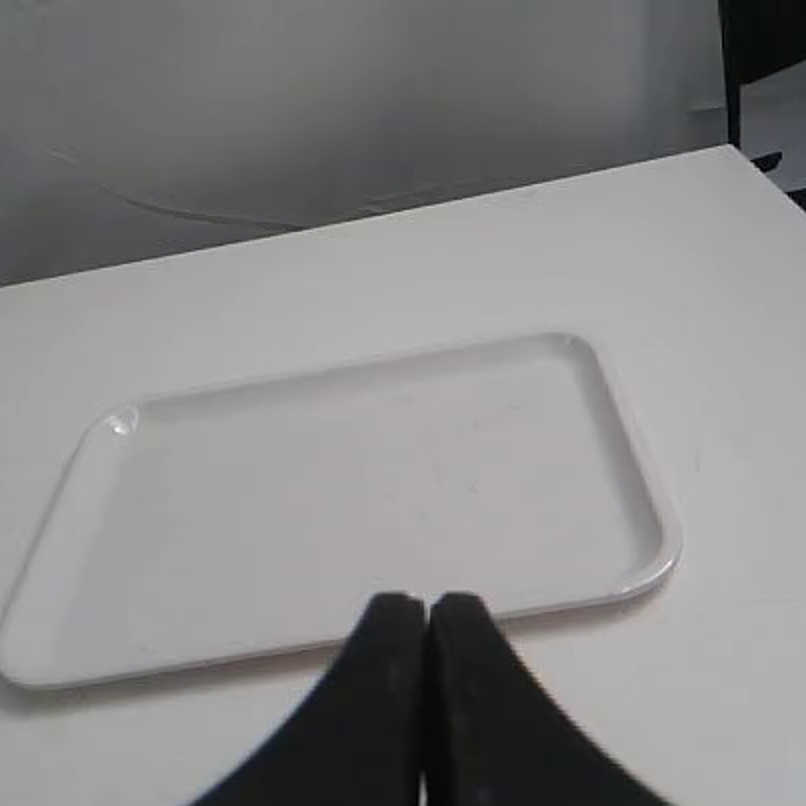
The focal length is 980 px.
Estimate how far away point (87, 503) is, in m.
0.47
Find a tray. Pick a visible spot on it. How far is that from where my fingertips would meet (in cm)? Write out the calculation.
Where the fingertips would meet: at (424, 717), depth ≈ 12.0 cm
Tray: at (357, 501), depth ≈ 44.1 cm
Forward = object depth - fingertip depth = 44.1 - 12.0 = 32.1 cm
Right of the fingertips ≈ -2.6 cm
Down from the fingertips ≈ -0.6 cm
Straight-line distance = √(forward² + right² + down²) = √(32.1² + (-2.6)² + (-0.6)²) = 32.2 cm
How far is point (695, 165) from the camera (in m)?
0.70
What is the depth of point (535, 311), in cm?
56.4
